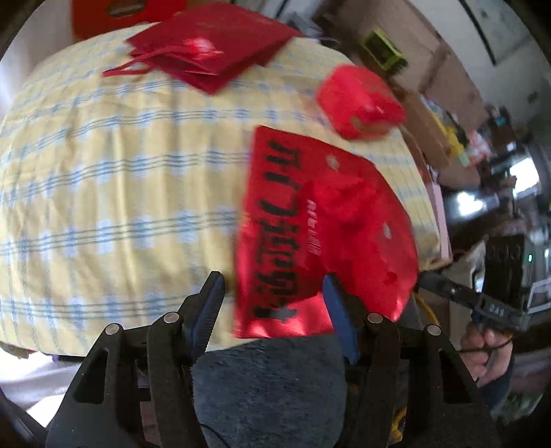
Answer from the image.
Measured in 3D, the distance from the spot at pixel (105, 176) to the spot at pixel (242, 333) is fourteen centimetres.
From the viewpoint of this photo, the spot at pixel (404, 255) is fourteen centimetres away.
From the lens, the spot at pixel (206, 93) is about sixteen centimetres away.
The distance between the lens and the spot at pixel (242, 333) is eleven centimetres.
